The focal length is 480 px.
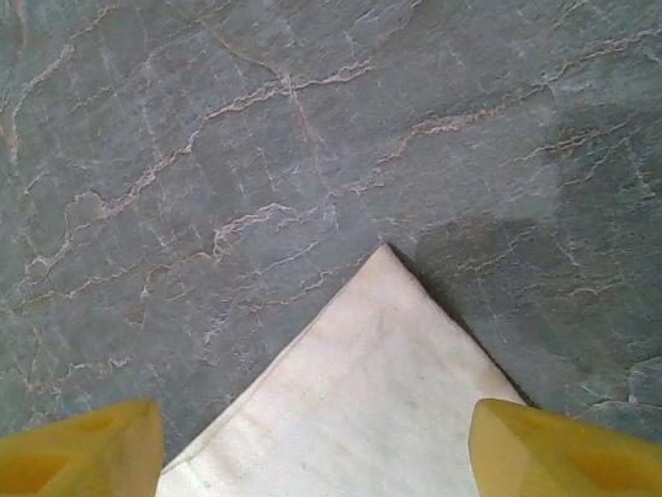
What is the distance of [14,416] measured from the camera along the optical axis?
28.0cm

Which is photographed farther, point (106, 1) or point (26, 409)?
point (26, 409)

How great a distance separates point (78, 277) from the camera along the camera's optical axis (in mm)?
228

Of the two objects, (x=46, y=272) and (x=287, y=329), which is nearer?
(x=287, y=329)

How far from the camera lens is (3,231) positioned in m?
0.25

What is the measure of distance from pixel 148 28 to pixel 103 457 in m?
0.17

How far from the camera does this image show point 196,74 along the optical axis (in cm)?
17.6

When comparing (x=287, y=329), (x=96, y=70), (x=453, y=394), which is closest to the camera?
(x=453, y=394)

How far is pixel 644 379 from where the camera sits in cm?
12.7

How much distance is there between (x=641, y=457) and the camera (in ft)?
0.23

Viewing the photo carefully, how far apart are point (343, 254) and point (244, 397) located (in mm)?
76

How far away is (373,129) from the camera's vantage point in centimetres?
14.8

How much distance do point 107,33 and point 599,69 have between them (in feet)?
0.59

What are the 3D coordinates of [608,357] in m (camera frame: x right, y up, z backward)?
(0.074, -0.029, -0.130)

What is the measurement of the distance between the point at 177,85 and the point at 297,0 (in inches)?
2.29

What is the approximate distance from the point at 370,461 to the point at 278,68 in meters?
0.14

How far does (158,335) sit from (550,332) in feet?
0.51

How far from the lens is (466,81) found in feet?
0.44

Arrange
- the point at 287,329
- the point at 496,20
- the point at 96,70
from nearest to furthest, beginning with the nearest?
1. the point at 496,20
2. the point at 287,329
3. the point at 96,70

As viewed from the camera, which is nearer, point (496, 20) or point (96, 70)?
point (496, 20)

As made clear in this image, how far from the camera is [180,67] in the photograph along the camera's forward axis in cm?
17.8

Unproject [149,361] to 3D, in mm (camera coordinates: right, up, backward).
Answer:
(-82, -51, -215)

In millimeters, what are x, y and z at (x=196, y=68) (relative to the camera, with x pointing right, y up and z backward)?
(-50, 67, -175)
